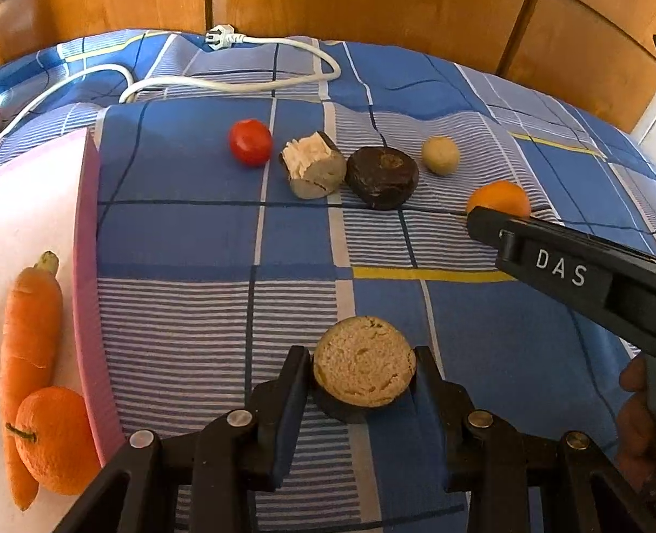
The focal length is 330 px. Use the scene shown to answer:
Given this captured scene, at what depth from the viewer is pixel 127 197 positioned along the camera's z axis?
16.7cm

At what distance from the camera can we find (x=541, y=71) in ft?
1.148

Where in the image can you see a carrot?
(31, 334)

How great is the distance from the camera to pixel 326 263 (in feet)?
0.516

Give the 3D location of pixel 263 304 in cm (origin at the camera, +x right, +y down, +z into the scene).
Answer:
(-2.8, 1.6, 14.1)

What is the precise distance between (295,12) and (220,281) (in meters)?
0.332

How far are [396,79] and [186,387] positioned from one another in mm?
299

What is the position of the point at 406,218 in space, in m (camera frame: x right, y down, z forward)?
(0.044, -0.027, 0.180)

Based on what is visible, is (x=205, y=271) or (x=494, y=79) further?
(x=494, y=79)

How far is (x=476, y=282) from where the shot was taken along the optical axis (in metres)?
0.158

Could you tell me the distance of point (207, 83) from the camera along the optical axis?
19.8 centimetres

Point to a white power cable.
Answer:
(234, 86)

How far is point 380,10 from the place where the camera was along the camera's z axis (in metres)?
0.298

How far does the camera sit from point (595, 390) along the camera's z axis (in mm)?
122

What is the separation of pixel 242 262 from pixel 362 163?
82 millimetres

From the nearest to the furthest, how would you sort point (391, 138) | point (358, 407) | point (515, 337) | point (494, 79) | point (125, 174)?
point (358, 407), point (515, 337), point (125, 174), point (391, 138), point (494, 79)

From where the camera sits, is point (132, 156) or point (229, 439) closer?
point (229, 439)

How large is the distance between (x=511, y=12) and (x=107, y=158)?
468mm

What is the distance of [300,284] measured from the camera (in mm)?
149

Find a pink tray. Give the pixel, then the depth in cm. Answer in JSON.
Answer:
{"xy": [88, 270], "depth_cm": 12.2}
